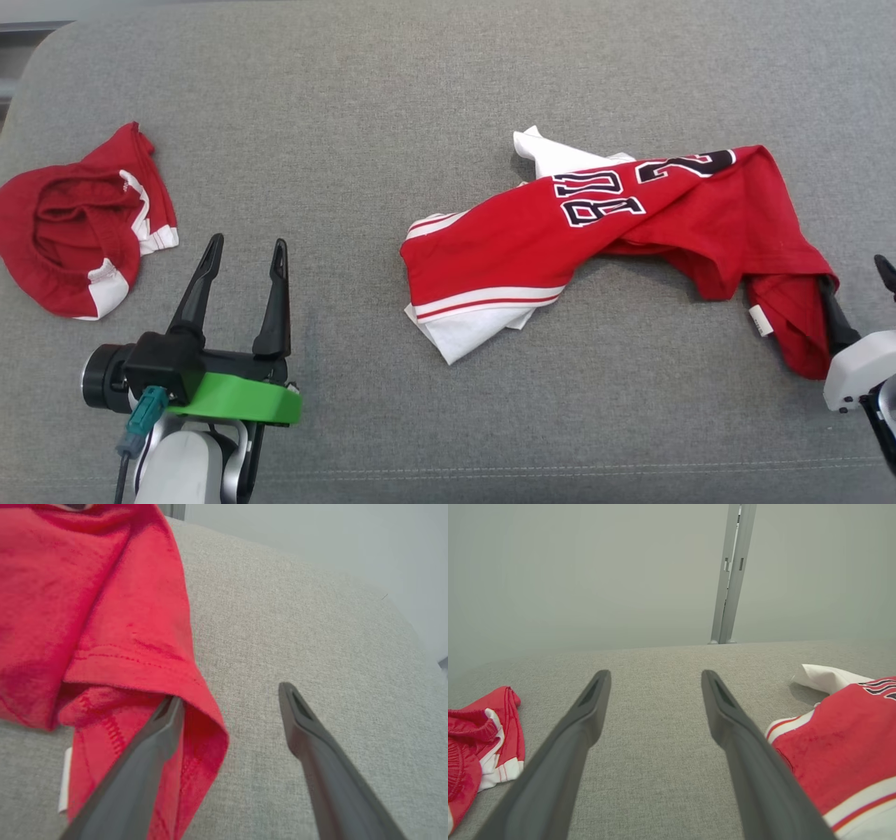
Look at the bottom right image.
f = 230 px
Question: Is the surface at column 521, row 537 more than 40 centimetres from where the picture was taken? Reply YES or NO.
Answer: YES

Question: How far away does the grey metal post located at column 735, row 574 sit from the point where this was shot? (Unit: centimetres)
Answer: ~68.9 centimetres

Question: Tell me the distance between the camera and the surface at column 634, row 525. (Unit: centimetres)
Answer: ~56.5 centimetres

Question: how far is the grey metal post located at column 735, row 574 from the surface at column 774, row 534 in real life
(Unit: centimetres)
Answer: ~14.3 centimetres

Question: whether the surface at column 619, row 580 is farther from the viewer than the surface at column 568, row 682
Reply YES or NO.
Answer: YES

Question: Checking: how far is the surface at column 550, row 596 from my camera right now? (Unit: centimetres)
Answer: ~60.6 centimetres

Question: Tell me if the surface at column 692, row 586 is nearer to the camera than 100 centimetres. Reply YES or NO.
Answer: YES

